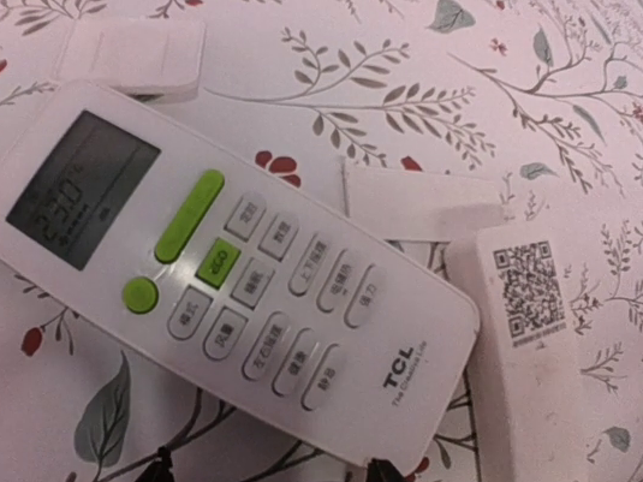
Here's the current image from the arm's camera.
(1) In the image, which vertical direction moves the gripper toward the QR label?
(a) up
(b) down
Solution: a
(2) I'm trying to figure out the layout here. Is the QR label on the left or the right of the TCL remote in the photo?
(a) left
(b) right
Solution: b
